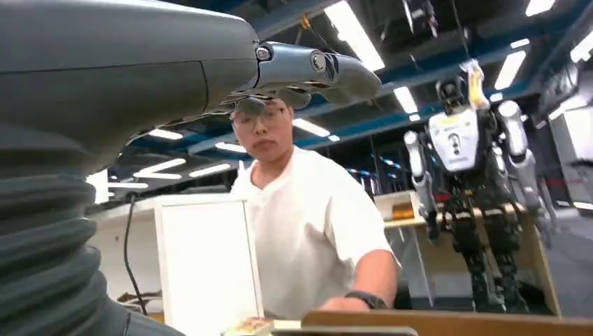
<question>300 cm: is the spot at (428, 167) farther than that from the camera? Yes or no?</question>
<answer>No</answer>
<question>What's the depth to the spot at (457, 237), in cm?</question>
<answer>165.6</answer>
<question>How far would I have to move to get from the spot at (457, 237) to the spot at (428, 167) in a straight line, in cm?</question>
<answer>41.3</answer>
